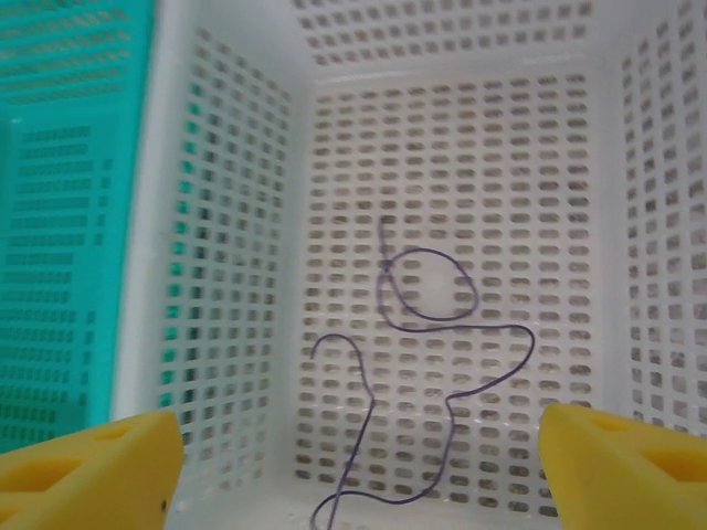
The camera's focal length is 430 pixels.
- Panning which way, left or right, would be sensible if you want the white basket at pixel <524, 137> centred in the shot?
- Right
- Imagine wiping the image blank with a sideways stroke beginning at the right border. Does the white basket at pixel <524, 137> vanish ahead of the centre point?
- Yes
